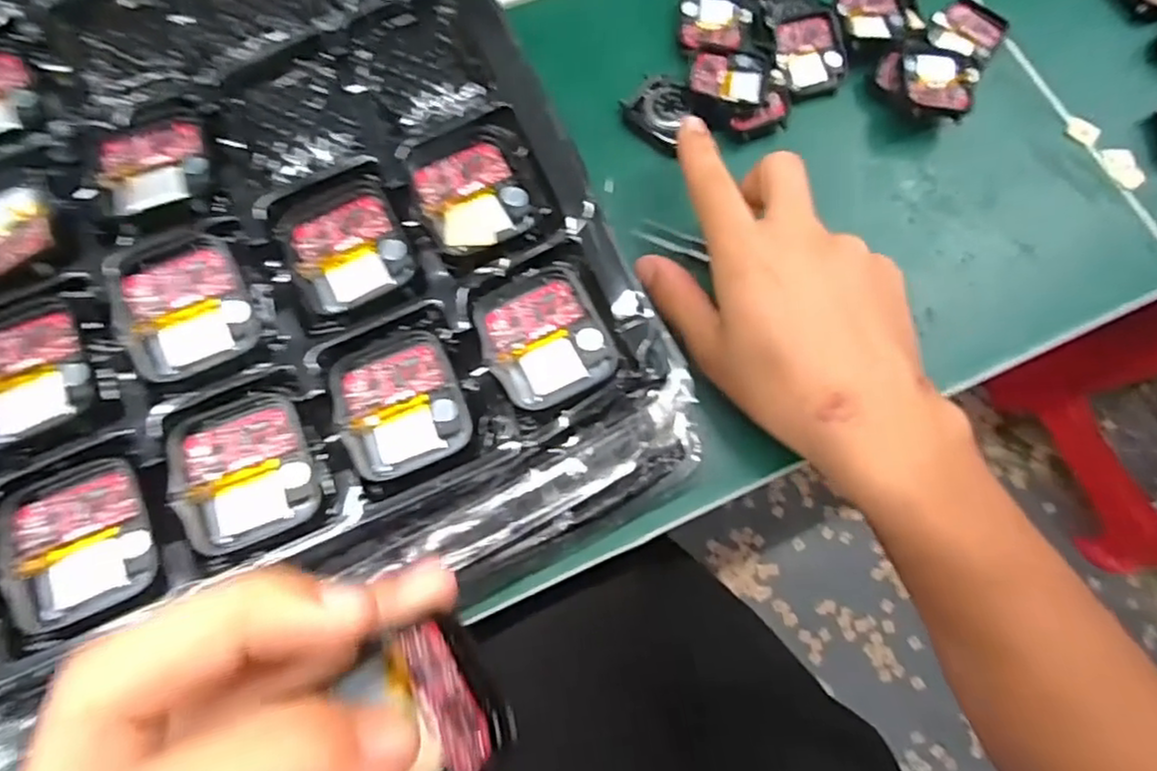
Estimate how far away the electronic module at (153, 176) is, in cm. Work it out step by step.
Edges: (96, 179), (210, 158)
True span ≈ 4.0 cm
Span in pixels = √((210 − 96)² + (179 − 158)²) = 116 px
Focal length ≈ 660 px
Depth = focal length × true span / span in pixels = 660 × 4.0 / 116 = 22.8 cm
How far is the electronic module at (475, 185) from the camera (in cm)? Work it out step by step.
Edges: (417, 209), (531, 173)
True span ≈ 4.1 cm
Span in pixels = √((531 − 417)² + (209 − 173)²) = 120 px
Depth = focal length × true span / span in pixels = 660 × 4.1 / 120 = 22.5 cm
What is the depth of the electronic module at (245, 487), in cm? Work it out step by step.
Edges: (171, 505), (313, 454)
True span ≈ 4.6 cm
Span in pixels = √((313 − 171)² + (505 − 454)²) = 151 px
Depth = focal length × true span / span in pixels = 660 × 4.6 / 151 = 20.1 cm
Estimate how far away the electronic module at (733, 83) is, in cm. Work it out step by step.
Edges: (688, 77), (769, 81)
True span ≈ 4.3 cm
Span in pixels = √((769 − 688)² + (81 − 77)²) = 81 px
Depth = focal length × true span / span in pixels = 660 × 4.3 / 81 = 35.0 cm
